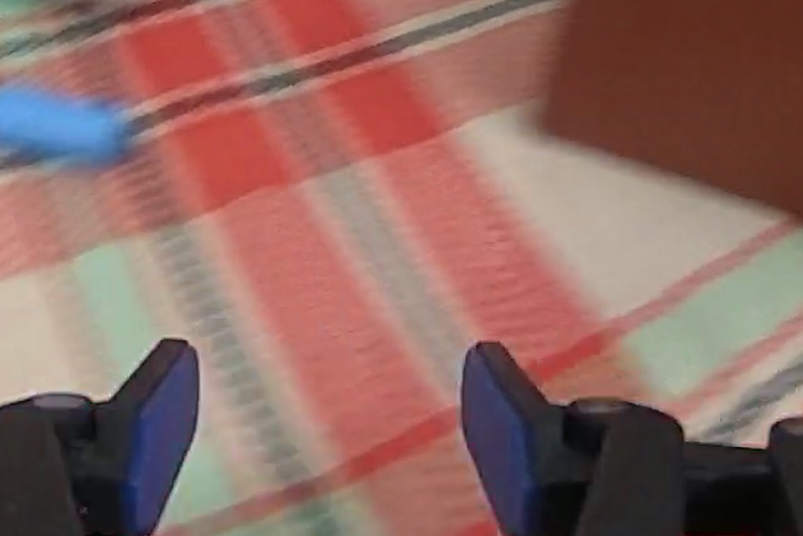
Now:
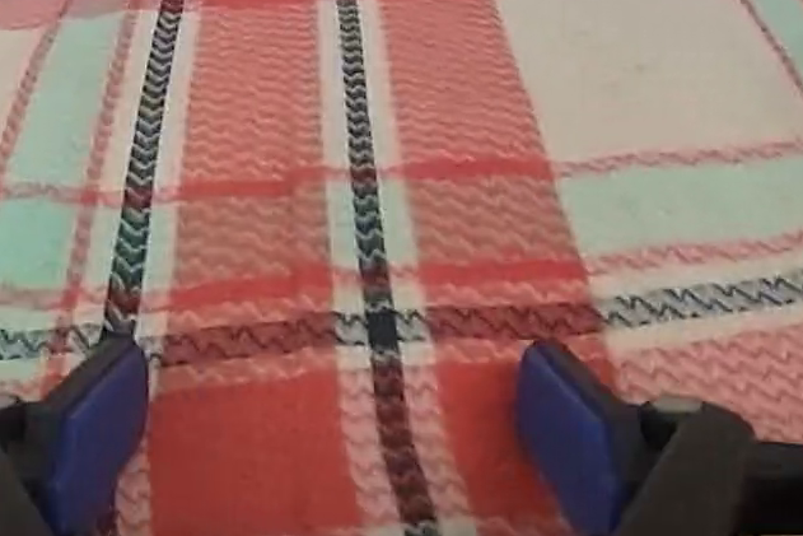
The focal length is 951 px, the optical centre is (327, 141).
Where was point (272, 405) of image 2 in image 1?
out of view
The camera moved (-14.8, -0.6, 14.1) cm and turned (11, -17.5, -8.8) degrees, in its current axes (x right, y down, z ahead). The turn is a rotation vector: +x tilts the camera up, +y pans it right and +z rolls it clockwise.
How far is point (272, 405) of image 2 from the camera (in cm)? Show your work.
Match in image 1: out of view, so can't triangulate
Depth ~ 15.0 cm
